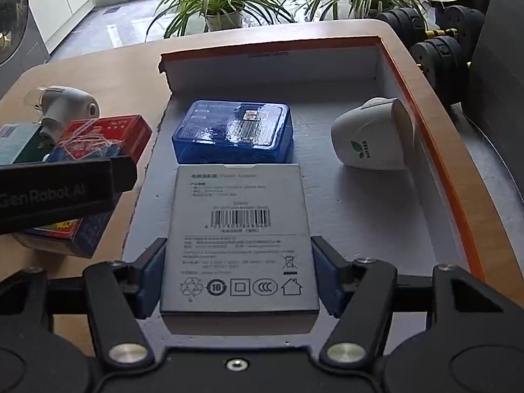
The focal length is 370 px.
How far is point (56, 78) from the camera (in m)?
0.481
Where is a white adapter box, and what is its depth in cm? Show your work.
Pixel: (239, 236)
Edges: (168, 239), (310, 238)
Size in the image = √((310 − 168)² + (239 − 238)²) = 142 px
Actual size ≈ 4.9 cm
Distance from the camera = focal length × actual size ÷ size in the image = 370 × 4.9 ÷ 142 = 12.8 cm
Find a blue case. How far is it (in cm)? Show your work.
Pixel: (234, 131)
Edges: (174, 132), (292, 132)
Size in the image = 292 − 174 = 118 px
Actual size ≈ 9.1 cm
Distance from the camera = focal length × actual size ÷ size in the image = 370 × 9.1 ÷ 118 = 28.5 cm
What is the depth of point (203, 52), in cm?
35.7
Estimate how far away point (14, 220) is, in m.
0.085
